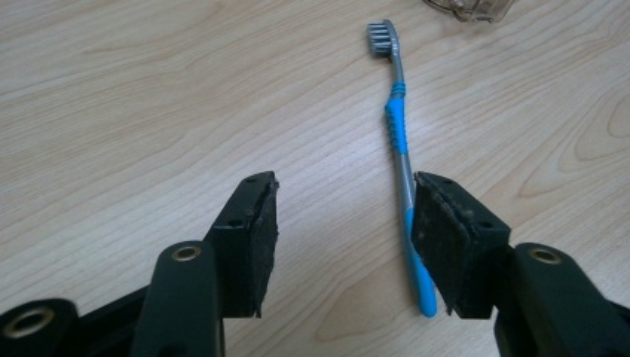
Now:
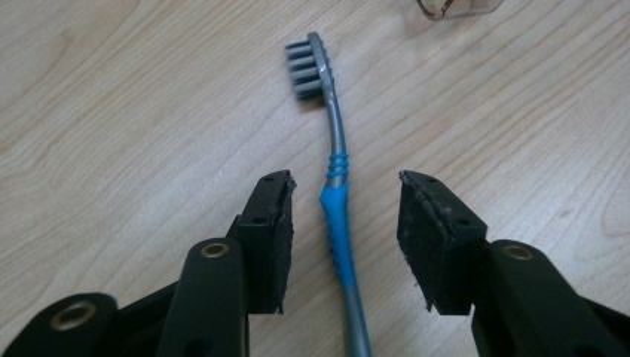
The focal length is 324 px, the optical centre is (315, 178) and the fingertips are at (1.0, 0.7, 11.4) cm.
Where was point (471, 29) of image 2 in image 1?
[487, 36]
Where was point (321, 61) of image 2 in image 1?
[392, 32]
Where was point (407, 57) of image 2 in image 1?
[444, 45]
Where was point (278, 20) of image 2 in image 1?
[362, 15]
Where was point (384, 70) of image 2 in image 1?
[428, 50]
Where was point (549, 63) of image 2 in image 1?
[536, 60]
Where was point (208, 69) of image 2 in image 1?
[313, 33]
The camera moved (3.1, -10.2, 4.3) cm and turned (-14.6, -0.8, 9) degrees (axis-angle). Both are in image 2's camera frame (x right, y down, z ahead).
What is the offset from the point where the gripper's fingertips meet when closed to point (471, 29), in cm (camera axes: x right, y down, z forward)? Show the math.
Match in image 1: (487, 36)
Lens distortion: small
Without the rotation = (487, 36) rotated by (14.6, 0.8, -9) degrees = (488, -112)
Shift in y = -112 - 29 = -141 px
Pixels from centre = -112 - 178 = -290 px
Depth = (focal length * move down - pixels from centre * move ahead) / shift = (324 * (-10.2) - (-290) * 4.3) / (-141) = (-3304.8 - (-1247)) / (-141) = -2057.8 / (-141) = 14.6 cm
Right of the camera: about 7.1 cm
Down from the camera: about -6.8 cm
Offset = (right, down, depth) - fingertips = (7.1, -6.8, 14.6) - (1.0, 0.7, 11.4) = (6.1, -7.5, 3.2) cm
Between the fingers? no
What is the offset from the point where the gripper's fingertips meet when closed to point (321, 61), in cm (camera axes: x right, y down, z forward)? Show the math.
Match in image 1: (392, 32)
Lens distortion: small
Without the rotation = (392, 32) rotated by (14.6, 0.8, -9) degrees = (375, -97)
Shift in y = -97 - 61 = -158 px
Pixels from centre = -97 - 178 = -275 px
Depth = (focal length * move down - pixels from centre * move ahead) / shift = (324 * (-10.2) - (-275) * 4.3) / (-158) = (-3304.8 - (-1182.5)) / (-158) = -2122.3 / (-158) = 13.4 cm
Right of the camera = (x - centre x) * depth / focal length = (321 - 315) * 13.4 / 324 = 0.2 cm
Down from the camera = (y - centre y) * depth / focal length = (61 - 178) * 13.4 / 324 = -4.8 cm
Offset = (right, down, depth) - fingertips = (0.2, -4.8, 13.4) - (1.0, 0.7, 11.4) = (-0.8, -5.5, 2.0) cm
Between the fingers? no
